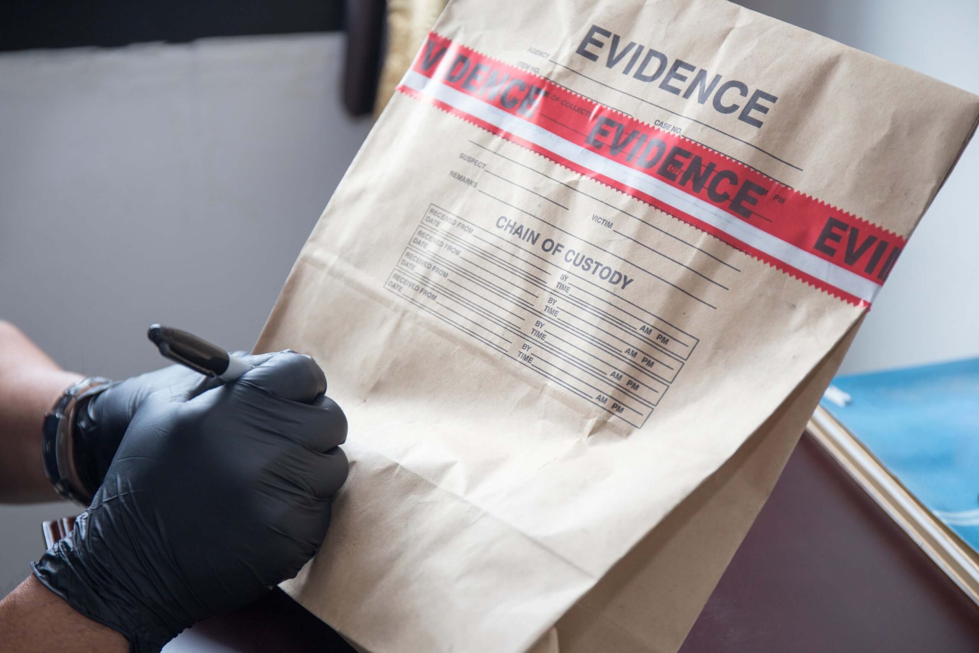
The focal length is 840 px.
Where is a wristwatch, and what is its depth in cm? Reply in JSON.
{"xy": [65, 440], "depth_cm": 49.9}
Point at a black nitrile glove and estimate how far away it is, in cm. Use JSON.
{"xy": [122, 408], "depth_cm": 46.1}
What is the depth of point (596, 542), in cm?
32.7
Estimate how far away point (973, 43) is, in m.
0.537
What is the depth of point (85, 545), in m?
0.399
